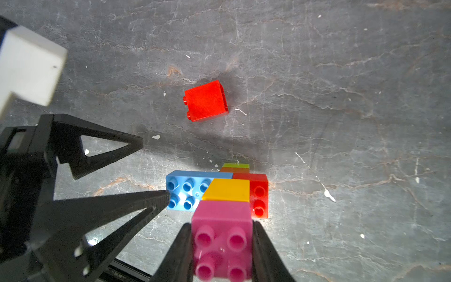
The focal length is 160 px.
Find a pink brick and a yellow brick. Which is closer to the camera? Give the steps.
Pink brick: at (221, 222), depth ≈ 8.0 cm
Yellow brick: at (224, 189), depth ≈ 11.3 cm
Comparison: 8.0 < 11.3
Answer: pink brick
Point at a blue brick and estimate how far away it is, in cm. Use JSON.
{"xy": [187, 184], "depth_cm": 14.6}
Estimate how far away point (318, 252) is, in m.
0.19
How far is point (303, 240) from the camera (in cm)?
18.9
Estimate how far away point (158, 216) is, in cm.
22.1
